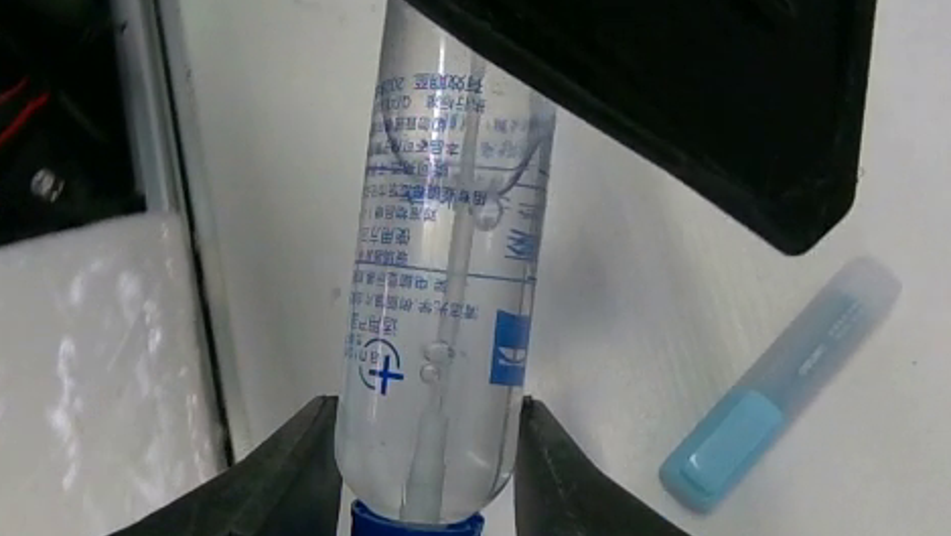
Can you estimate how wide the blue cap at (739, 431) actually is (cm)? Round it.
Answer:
2 cm
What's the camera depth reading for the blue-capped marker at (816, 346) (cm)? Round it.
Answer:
29 cm
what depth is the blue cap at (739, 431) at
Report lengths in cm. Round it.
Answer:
28 cm
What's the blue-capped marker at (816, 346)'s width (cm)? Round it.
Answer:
2 cm
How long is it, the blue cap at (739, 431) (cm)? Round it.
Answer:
5 cm
